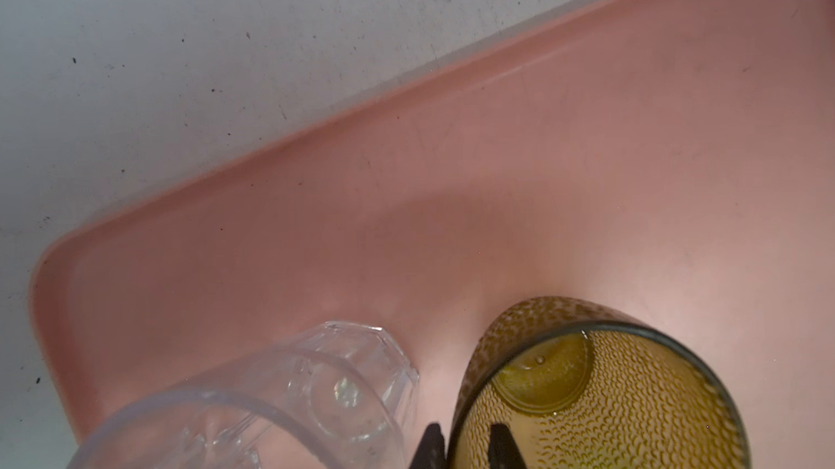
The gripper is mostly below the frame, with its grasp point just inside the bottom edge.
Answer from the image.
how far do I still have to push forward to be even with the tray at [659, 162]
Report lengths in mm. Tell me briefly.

Still 94 mm.

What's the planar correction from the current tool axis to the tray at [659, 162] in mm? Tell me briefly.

Shift 85 mm to the right and 43 mm up.

